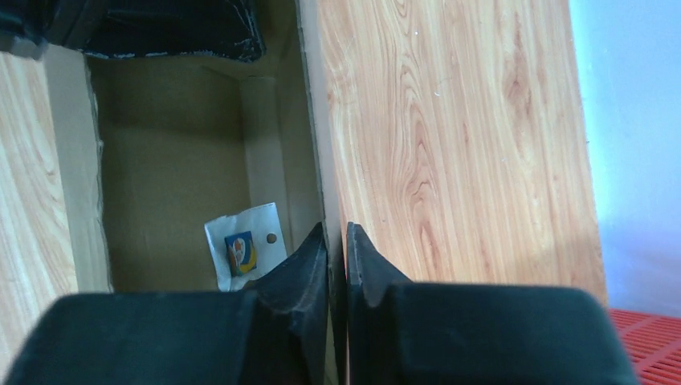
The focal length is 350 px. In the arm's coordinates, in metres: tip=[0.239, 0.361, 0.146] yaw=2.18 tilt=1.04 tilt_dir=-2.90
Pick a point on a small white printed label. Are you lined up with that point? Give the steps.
Small white printed label: pixel (244, 253)
Going straight down, the gripper lands at: (246, 223)
Offset right in the image ≈ -0.001 m
Offset up in the image ≈ -0.021 m
Image right, in the arm's axes = (cos(yaw), sin(yaw)) = (cos(2.18), sin(2.18)) = (-0.572, 0.820)
Image up, in the arm's axes = (-sin(yaw), cos(yaw)) = (-0.820, -0.572)
Move = offset right · image right + offset up · image up = -0.001 · (-0.572, 0.820) + (-0.021) · (-0.820, -0.572) = (0.018, 0.011) m
New position = tip + move = (0.239, 0.361) + (0.018, 0.011) = (0.257, 0.372) m
Distance to move = √(0.018² + 0.011²) = 0.021 m
Lined up (within 0.02 m)? 0.021 ≥ 0.02, so no
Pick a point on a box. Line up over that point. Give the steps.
Box: pixel (169, 161)
Going straight down, the gripper lands at: (246, 223)
Offset right in the image ≈ -0.053 m
Offset up in the image ≈ 0.043 m
Image right, in the arm's axes = (cos(yaw), sin(yaw)) = (cos(2.18), sin(2.18)) = (-0.572, 0.820)
Image up, in the arm's axes = (-sin(yaw), cos(yaw)) = (-0.820, -0.572)
Move = offset right · image right + offset up · image up = -0.053 · (-0.572, 0.820) + 0.043 · (-0.820, -0.572) = (-0.005, -0.068) m
New position = tip + move = (0.239, 0.361) + (-0.005, -0.068) = (0.234, 0.293) m
Distance to move = √((-0.005)² + (-0.068)²) = 0.068 m
Already lined up (within 0.02 m)? 0.068 ≥ 0.02, so no
